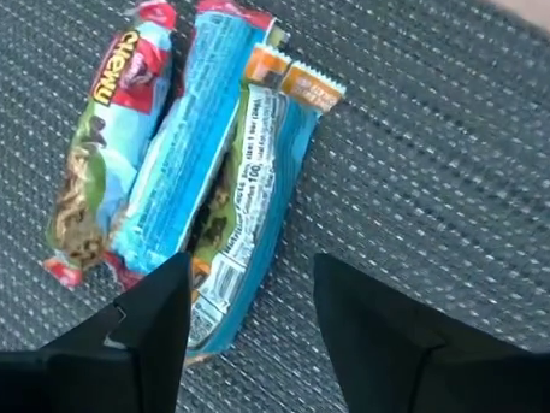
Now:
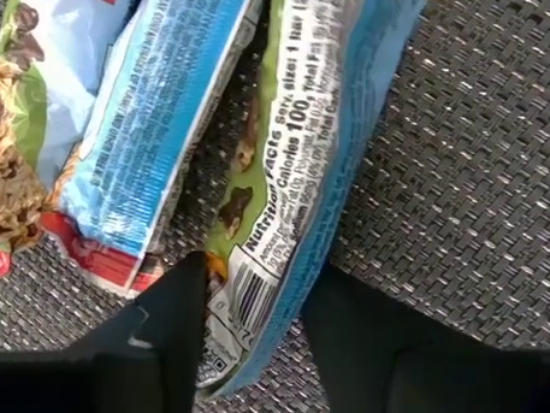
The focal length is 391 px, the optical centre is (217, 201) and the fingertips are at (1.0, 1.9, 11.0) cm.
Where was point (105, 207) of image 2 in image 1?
[143, 248]
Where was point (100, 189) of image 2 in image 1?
[141, 236]
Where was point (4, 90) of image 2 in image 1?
[78, 166]
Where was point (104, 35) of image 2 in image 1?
[144, 134]
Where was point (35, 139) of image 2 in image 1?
[97, 197]
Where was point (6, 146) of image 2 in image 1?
[79, 201]
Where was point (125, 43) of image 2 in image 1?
[160, 142]
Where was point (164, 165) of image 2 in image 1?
[181, 220]
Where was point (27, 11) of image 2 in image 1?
[97, 120]
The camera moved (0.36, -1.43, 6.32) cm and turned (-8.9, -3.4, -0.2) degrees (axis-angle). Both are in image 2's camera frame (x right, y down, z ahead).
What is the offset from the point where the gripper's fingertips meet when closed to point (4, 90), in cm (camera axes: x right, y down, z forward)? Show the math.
In image 1: (78, 166)
Lens distortion: small
Corrected for the turn = (78, 166) rotated by (8.9, 3.4, 0.2) degrees = (101, 104)
Parallax in x = 101 - 4 = 97 px
Pixels from centre = 101 - 217 = -116 px
Depth = (focal length * move right - pixels from centre * move ahead) / parallax = (391 * 0.36 - (-116) * 6.32) / 97 = (140.76 - (-733.12)) / 97 = 873.88 / 97 = 9.0 cm
Right of the camera = (x - centre x) * depth / focal length = (4 - 217) * 9.0 / 391 = -4.9 cm
Down from the camera = (y - centre y) * depth / focal length = (90 - 201) * 9.0 / 391 = -2.6 cm
Offset = (right, down, depth) - fingertips = (-4.9, -2.6, 9.0) - (1.0, 1.9, 11.0) = (-5.9, -4.5, -2.0) cm
Would the fingertips close on that exact spot? no
